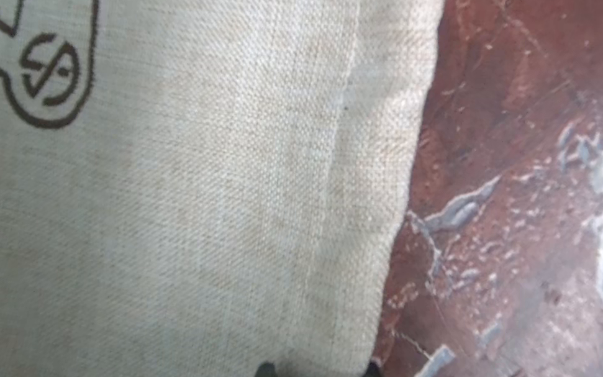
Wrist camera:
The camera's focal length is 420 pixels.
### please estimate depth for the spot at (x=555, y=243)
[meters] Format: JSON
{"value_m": 0.099}

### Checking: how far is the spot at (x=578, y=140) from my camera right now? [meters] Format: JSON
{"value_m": 0.095}

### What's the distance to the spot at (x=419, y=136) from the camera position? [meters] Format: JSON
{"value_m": 0.101}

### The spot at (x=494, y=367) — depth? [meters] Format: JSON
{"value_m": 0.106}

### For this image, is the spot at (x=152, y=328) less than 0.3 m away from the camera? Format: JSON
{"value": true}

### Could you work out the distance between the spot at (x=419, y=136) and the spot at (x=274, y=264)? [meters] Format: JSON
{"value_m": 0.046}

